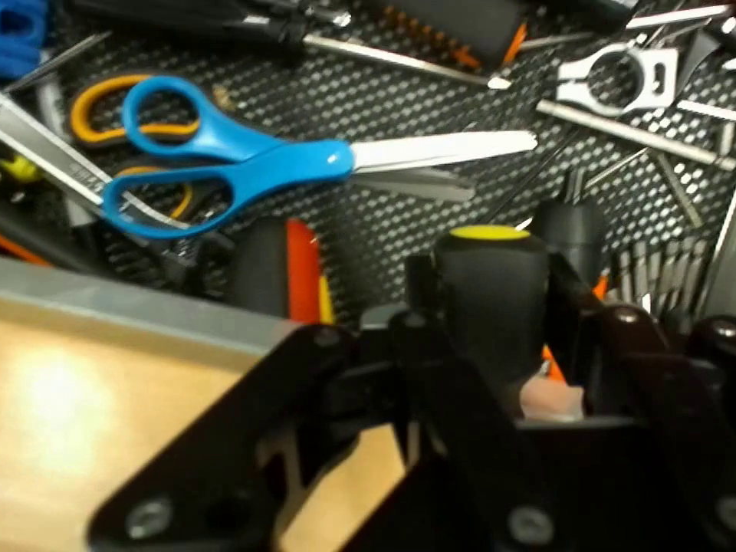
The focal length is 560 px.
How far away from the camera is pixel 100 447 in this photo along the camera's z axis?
19.9cm

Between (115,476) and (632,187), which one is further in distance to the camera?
(632,187)

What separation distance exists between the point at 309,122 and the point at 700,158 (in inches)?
8.21

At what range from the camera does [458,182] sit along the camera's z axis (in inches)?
12.02

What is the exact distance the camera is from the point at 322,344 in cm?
12.1

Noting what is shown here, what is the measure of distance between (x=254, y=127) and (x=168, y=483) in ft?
0.83

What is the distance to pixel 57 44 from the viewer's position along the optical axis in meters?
0.31

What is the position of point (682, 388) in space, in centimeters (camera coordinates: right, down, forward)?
(5.4, 1.9, 9.2)

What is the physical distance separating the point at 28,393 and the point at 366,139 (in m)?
0.20

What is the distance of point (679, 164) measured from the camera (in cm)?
28.7

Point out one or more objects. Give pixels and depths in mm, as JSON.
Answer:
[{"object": "blue-handled scissors", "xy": [329, 161], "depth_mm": 301}, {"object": "silver clamp", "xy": [660, 80], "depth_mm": 277}, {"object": "stubby screwdriver", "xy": [492, 296], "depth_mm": 156}]

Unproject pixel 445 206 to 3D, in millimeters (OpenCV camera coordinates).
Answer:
(43, -38, 308)

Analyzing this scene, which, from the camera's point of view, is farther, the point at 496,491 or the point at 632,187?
the point at 632,187

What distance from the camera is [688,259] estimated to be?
288 mm

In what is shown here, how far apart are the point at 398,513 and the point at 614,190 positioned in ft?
0.86

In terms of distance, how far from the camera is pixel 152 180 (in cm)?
31.3

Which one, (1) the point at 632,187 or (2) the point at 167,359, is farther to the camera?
(1) the point at 632,187

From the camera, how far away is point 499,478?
0.244ft
